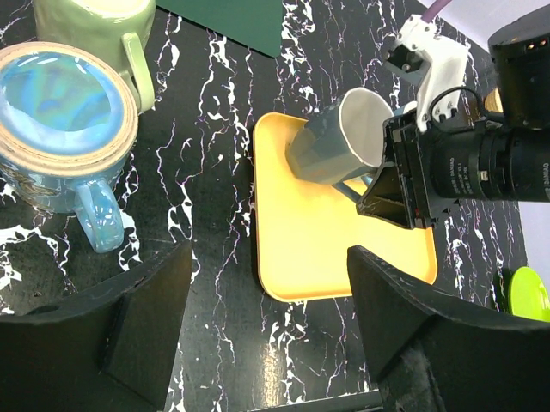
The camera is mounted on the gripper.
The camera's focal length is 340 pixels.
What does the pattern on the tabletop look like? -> It is black with irregular white veins, like marble.
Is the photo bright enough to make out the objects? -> Yes, it is well lit.
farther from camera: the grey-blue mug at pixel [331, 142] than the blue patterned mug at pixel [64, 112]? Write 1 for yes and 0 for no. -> 1
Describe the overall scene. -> A robot arm reaches over a dark tabletop toward a grey-blue mug lying tipped on a yellow tray. Two other mugs, one blue and one pale green, stand on the left. The dark fingers of the camera's own gripper show at the bottom of the view.
